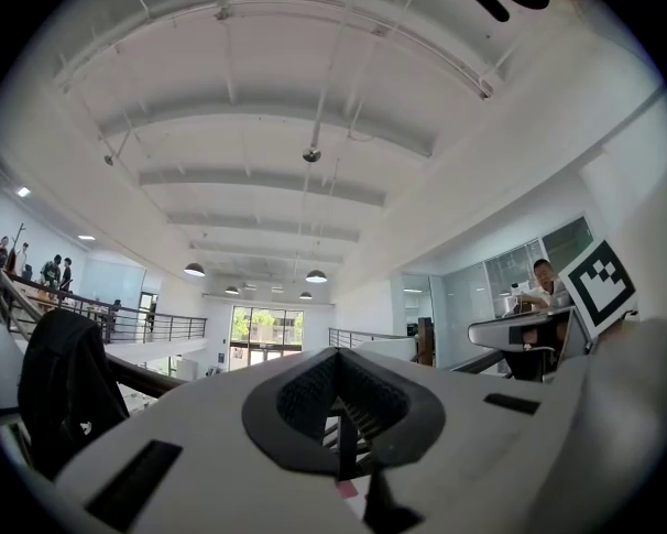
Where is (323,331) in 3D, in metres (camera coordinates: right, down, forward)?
(-0.468, 2.867, 7.024)

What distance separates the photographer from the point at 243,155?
2.370 metres

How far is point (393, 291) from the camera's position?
3586 millimetres

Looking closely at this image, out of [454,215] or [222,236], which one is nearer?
[454,215]

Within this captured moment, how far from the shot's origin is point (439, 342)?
140.11 inches

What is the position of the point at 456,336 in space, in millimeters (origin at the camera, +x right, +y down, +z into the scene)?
(3118, 1765, 3458)

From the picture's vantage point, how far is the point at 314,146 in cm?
164.2

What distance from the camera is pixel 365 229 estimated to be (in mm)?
4613

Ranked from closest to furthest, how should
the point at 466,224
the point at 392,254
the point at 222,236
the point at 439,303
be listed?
the point at 466,224, the point at 392,254, the point at 439,303, the point at 222,236

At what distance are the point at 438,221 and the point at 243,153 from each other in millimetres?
3291

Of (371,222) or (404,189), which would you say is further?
(371,222)

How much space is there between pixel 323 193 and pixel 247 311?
6211mm

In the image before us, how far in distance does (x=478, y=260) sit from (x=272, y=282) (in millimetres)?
7222

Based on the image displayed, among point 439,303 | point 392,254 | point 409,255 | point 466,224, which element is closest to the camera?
point 466,224

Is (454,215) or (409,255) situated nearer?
(454,215)

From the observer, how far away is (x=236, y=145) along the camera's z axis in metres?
2.249

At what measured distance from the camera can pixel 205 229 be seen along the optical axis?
426.8 cm

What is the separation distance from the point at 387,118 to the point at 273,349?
26.811ft

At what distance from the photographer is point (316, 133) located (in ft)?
4.980

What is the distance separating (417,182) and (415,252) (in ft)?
4.180

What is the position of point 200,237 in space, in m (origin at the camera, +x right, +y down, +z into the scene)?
(-4.352, -0.989, 4.612)

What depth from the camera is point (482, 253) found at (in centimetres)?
278.8

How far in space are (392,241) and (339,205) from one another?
148.5 cm
